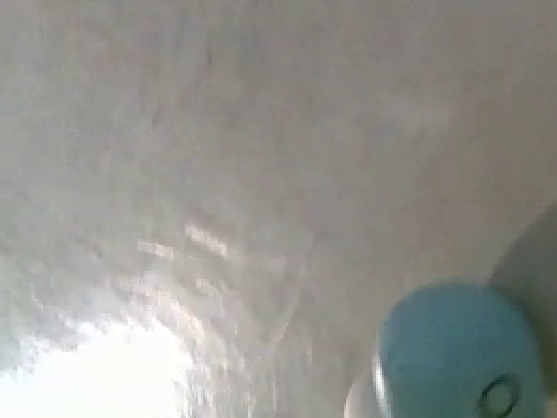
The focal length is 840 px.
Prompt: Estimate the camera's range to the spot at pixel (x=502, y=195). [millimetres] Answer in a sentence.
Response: From the lens, the spot at pixel (x=502, y=195) is about 76 mm away.

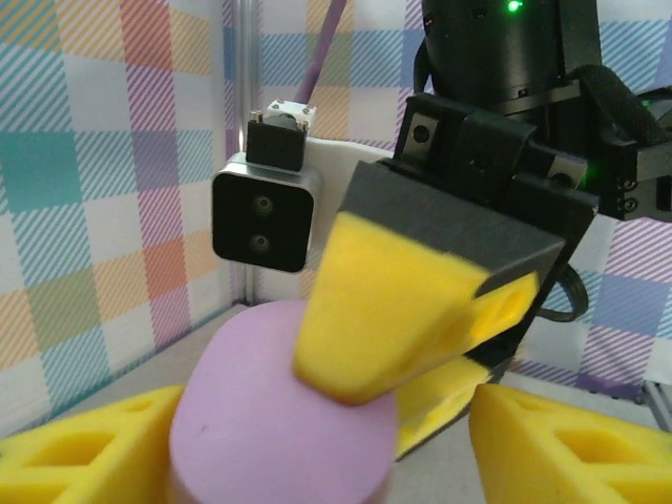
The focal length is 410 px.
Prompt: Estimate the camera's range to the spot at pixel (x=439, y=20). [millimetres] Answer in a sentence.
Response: From the lens, the spot at pixel (x=439, y=20) is about 178 mm away.

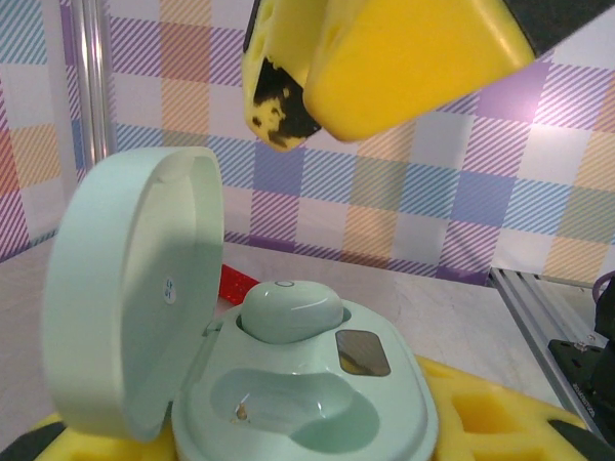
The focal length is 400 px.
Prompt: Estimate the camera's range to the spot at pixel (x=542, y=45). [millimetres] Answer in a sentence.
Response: From the lens, the spot at pixel (x=542, y=45) is about 69 mm away.

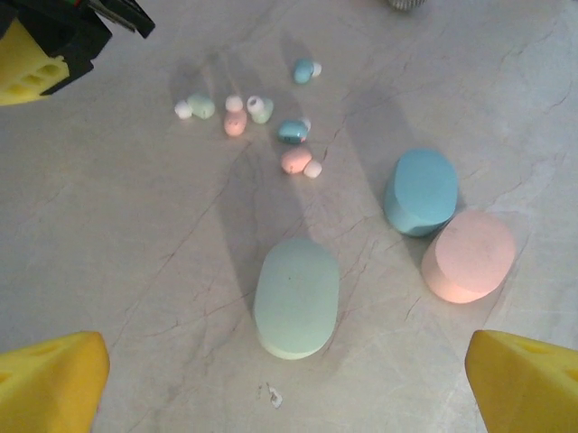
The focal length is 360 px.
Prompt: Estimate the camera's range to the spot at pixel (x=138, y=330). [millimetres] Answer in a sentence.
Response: From the lens, the spot at pixel (x=138, y=330) is about 176 mm away.

